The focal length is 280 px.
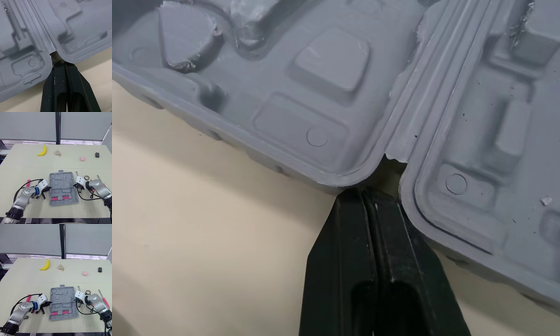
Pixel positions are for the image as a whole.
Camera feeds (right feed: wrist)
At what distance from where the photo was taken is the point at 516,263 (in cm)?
7.8

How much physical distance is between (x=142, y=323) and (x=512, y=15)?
0.185 metres

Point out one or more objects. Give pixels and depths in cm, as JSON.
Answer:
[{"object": "hinge notch", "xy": [393, 158], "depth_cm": 8.4}]

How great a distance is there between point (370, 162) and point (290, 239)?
0.042 m

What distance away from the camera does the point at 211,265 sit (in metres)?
0.098

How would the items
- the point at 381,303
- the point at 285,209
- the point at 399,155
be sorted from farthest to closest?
the point at 285,209 > the point at 399,155 > the point at 381,303

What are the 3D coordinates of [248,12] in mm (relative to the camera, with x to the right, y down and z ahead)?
(-34, -60, 105)

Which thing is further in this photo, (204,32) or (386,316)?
(204,32)

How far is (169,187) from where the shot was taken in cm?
10.8

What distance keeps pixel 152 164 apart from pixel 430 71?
0.113m

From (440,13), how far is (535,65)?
0.156 ft

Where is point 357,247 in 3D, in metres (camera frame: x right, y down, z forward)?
(0.004, 0.018, 0.061)

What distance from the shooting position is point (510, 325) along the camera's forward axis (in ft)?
0.276

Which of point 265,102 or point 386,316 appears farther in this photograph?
point 265,102

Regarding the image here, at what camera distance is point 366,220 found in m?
0.069

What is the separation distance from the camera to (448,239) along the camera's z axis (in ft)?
0.246

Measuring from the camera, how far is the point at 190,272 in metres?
0.097

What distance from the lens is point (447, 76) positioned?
0.098m
